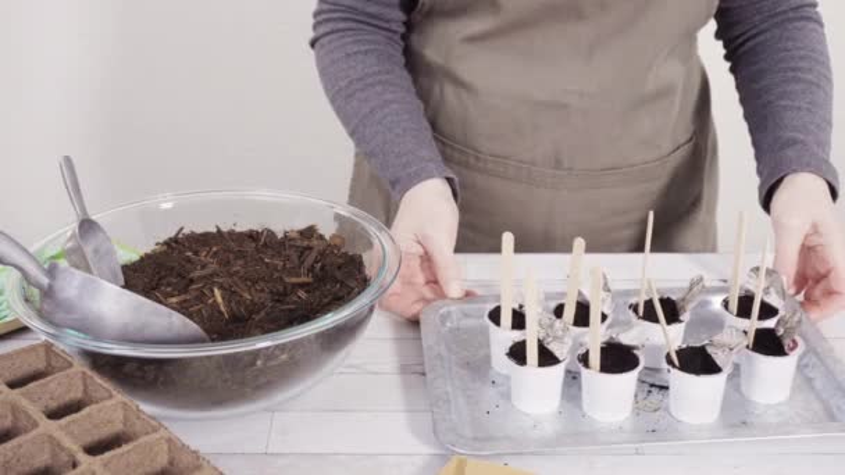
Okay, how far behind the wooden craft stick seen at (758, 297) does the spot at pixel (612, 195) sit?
~1.1ft

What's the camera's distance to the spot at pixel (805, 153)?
~4.7ft

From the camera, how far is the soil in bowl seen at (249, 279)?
~4.0ft

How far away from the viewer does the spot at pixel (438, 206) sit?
~4.4ft

